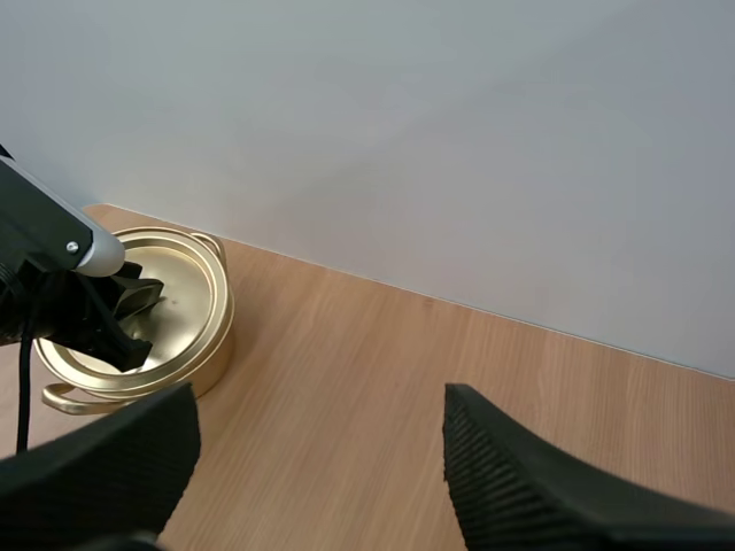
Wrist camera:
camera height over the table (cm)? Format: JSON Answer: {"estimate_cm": 41.5}
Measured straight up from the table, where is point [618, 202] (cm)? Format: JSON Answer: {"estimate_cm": 18.8}
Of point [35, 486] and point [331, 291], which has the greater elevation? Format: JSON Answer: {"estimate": "point [35, 486]"}
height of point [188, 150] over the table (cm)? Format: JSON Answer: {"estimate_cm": 14.4}
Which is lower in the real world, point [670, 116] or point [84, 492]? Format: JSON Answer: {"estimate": "point [670, 116]"}
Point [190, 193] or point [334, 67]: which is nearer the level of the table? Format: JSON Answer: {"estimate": "point [190, 193]"}
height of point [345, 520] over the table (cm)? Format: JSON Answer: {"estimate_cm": 0.0}
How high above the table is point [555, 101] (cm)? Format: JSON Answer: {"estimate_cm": 26.0}
